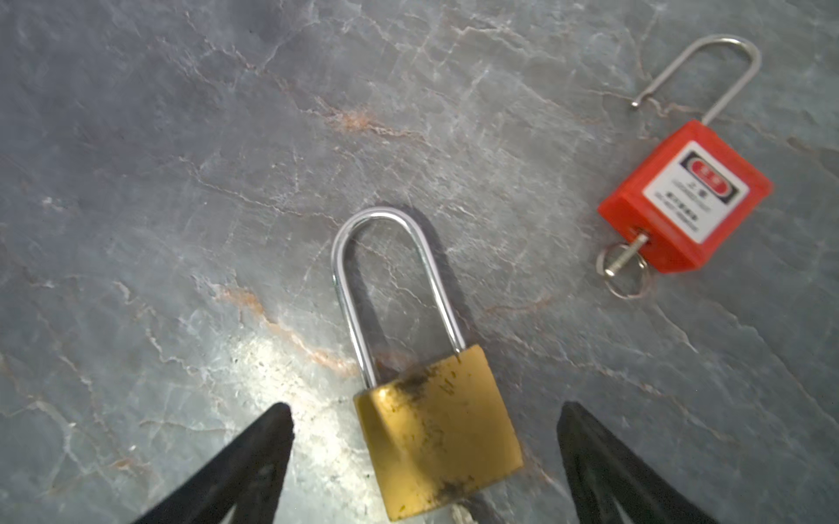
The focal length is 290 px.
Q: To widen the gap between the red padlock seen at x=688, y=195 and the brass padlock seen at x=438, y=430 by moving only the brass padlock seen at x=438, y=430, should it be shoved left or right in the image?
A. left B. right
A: A
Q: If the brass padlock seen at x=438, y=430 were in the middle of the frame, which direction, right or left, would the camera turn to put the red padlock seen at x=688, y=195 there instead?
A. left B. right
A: B
